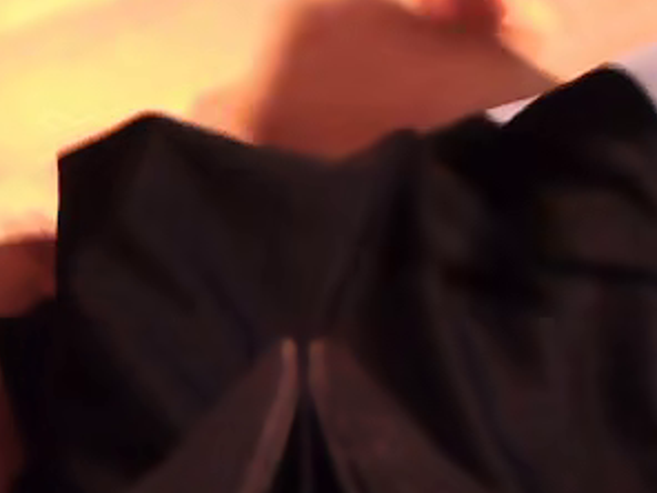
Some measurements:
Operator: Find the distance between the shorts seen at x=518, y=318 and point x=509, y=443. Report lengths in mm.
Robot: Approx. 38 mm
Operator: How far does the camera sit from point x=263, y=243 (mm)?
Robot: Approx. 268 mm
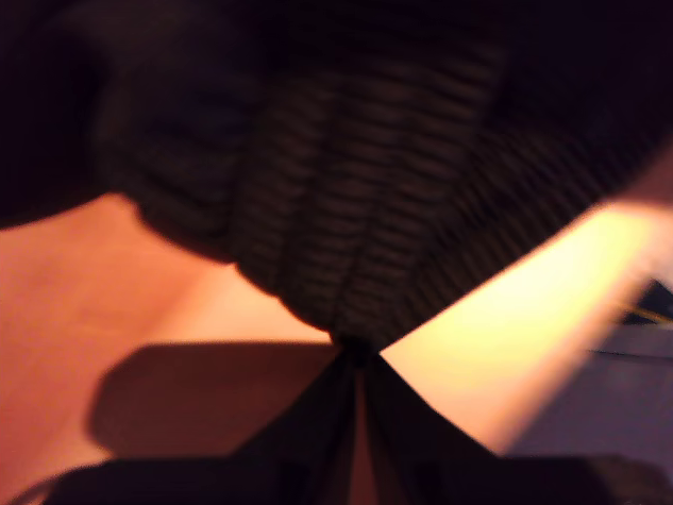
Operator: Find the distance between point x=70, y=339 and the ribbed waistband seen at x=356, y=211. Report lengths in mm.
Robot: Approx. 96 mm
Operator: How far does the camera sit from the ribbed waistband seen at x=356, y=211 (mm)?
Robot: Approx. 138 mm
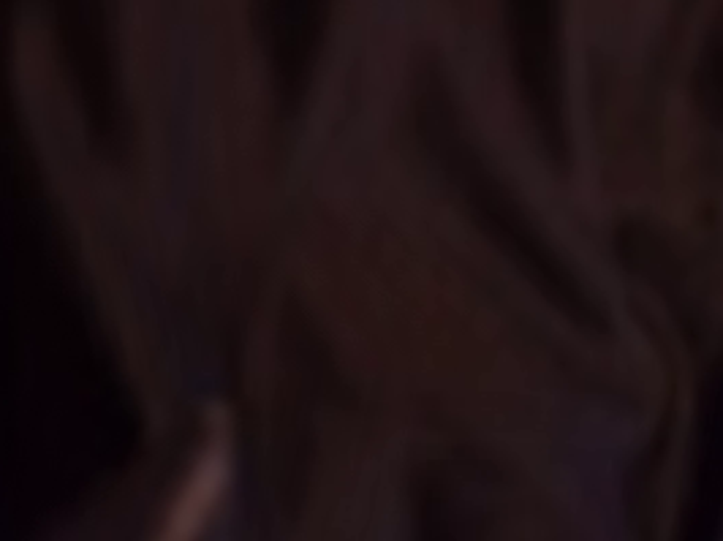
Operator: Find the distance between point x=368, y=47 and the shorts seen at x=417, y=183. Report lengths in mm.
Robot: Approx. 31 mm
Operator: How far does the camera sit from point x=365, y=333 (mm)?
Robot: Approx. 244 mm
